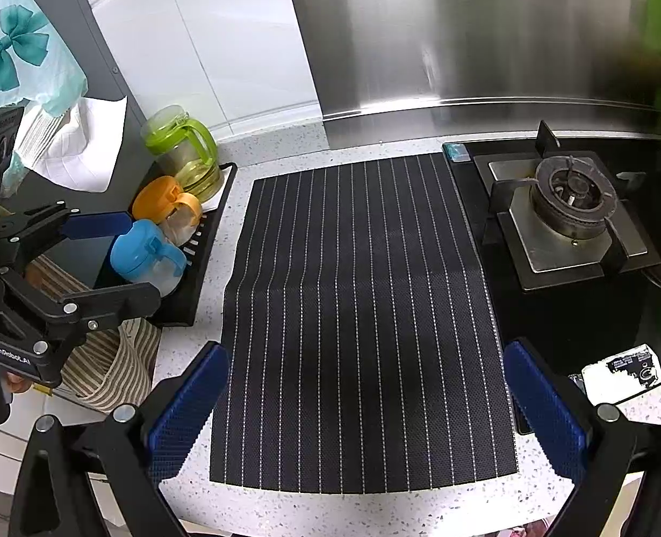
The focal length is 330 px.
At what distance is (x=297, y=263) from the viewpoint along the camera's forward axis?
402 mm

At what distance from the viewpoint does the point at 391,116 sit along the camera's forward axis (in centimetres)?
45.9

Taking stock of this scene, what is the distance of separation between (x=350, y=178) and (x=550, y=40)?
0.381 meters

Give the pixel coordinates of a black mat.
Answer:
[364,322]

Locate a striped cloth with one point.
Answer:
[112,365]

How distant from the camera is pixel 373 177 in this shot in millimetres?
458

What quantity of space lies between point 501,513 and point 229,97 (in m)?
0.614

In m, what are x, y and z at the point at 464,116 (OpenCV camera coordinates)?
(0.206, -0.236, 0.446)

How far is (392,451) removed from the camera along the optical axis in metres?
0.265

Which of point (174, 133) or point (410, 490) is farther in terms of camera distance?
point (174, 133)

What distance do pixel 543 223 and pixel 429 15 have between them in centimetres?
30.8

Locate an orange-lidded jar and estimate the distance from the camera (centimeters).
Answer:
[165,199], 40.6 centimeters

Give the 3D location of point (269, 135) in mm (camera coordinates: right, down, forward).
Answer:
(-100, -209, 491)

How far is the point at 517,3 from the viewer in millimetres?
282

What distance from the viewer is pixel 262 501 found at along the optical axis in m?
0.261

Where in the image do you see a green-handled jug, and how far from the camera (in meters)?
(184, 153), 0.452 meters

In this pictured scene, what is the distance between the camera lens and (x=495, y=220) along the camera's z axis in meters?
0.367

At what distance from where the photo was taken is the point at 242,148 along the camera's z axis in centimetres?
51.1

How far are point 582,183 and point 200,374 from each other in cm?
44.1

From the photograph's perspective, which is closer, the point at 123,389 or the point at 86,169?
the point at 86,169

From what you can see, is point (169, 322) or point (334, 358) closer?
point (334, 358)

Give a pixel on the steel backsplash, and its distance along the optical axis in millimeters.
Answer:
(472, 11), 308 millimeters

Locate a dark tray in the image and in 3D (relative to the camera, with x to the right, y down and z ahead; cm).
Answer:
[198,272], at (-18.1, 0.7, 43.0)
